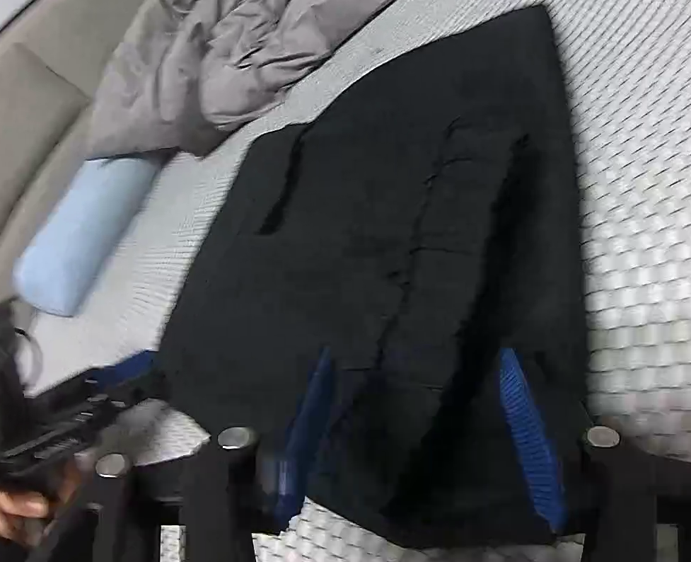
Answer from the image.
Q1. Need depth of the spot at (643, 265) from the camera. Measure in cm. Return JSON.
A1. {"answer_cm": 13.4}

Q2. Who is nearer to the camera, the light blue pillow or the spot at (267, 488)? Return JSON.
A2. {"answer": "spot at (267, 488)"}

